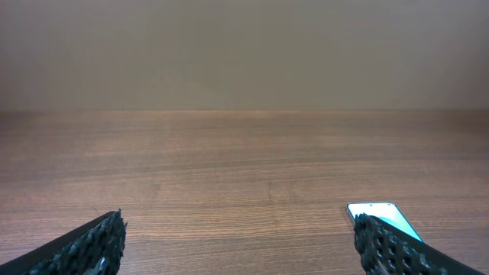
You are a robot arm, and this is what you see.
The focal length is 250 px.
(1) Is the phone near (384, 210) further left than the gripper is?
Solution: No.
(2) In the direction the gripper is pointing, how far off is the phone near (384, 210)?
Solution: The phone near (384, 210): 0.185 m.
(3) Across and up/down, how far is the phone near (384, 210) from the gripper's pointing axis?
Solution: The gripper should go 0.189 m to the right and 0.162 m down.
